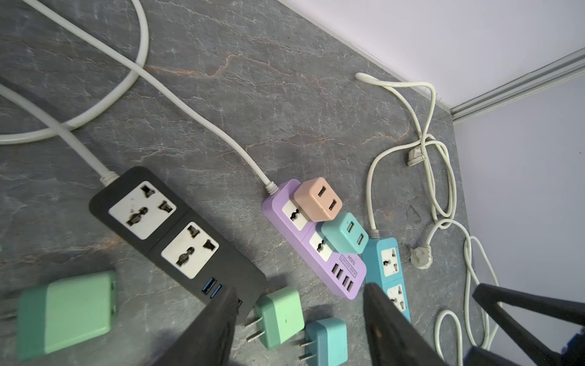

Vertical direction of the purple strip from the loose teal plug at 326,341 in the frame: up
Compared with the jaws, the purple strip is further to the right in the image.
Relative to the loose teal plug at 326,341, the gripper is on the left.
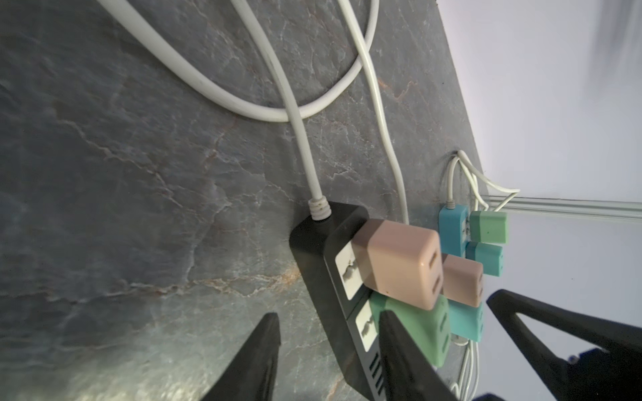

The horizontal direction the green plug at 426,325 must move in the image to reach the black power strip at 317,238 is left.
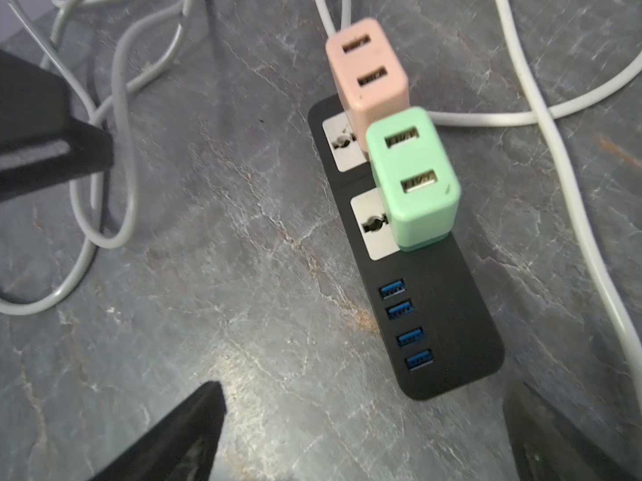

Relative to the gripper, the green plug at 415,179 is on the right.
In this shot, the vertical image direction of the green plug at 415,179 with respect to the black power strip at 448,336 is up.
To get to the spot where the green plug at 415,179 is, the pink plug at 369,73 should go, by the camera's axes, 16mm right, 43mm down and 16mm back.
